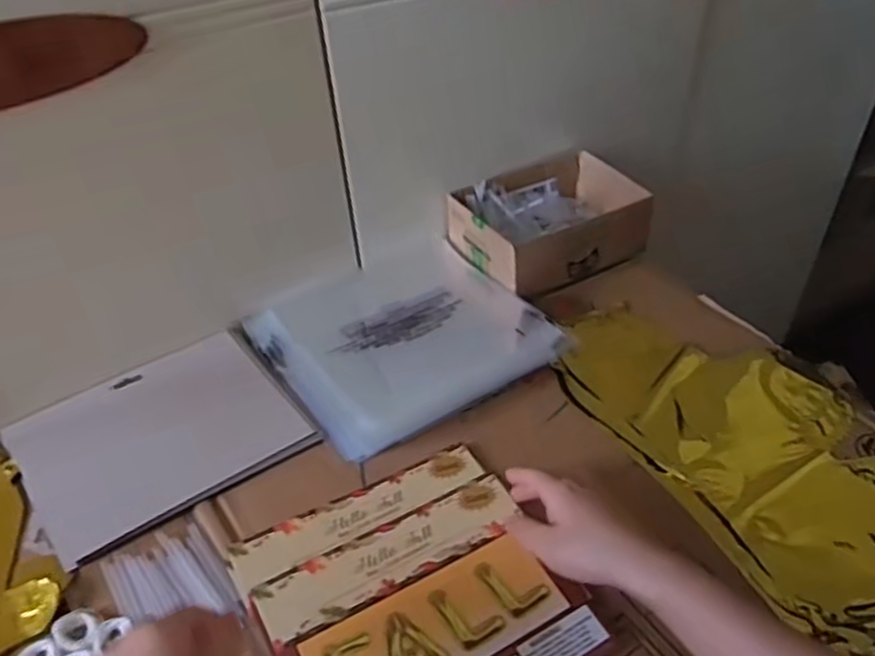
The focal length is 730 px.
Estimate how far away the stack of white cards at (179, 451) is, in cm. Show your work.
Edge pixels: (33, 514), (279, 384)
True size ≈ 22.9 cm
Apparent size = √((279 - 33)² + (514 - 384)²) = 278 px
Distance = focal length · true size / apparent size = 730 · 22.9 / 278 = 60.1 cm
